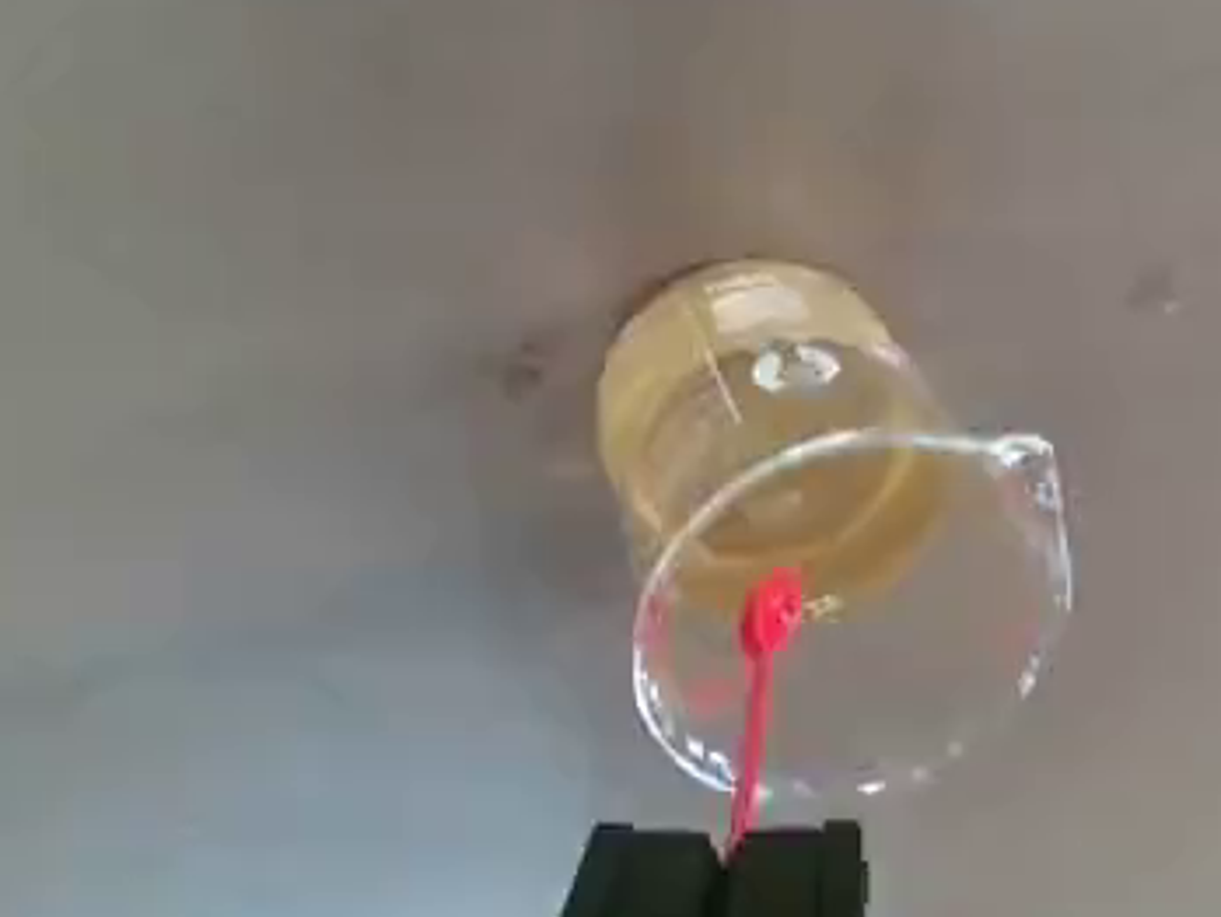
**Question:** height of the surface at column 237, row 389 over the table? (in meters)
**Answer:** It's 0.000 m up.

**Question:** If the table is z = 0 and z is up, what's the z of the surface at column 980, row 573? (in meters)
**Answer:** Its height is 0.068 m.

